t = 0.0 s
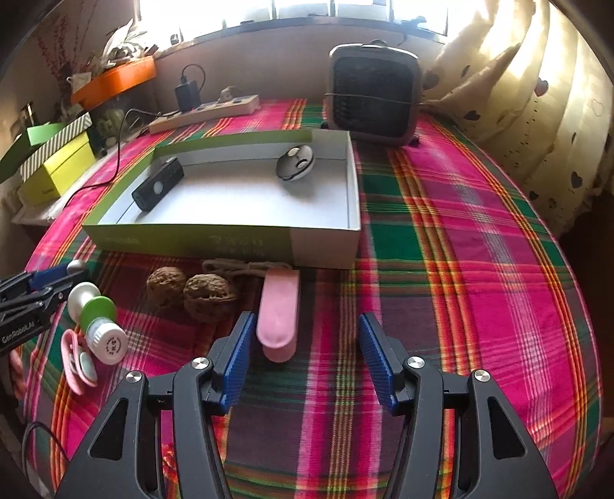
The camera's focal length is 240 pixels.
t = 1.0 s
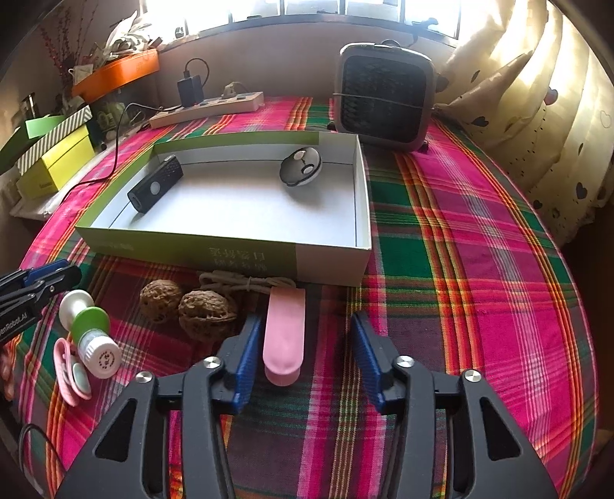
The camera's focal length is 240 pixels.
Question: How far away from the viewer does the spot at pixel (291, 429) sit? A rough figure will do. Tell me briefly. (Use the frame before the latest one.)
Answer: Roughly 9cm.

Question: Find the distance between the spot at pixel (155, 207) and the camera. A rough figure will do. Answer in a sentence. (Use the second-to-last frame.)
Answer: The camera is 20cm from the spot at pixel (155, 207).

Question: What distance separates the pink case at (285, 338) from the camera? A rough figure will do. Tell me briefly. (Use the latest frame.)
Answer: 9cm or so.

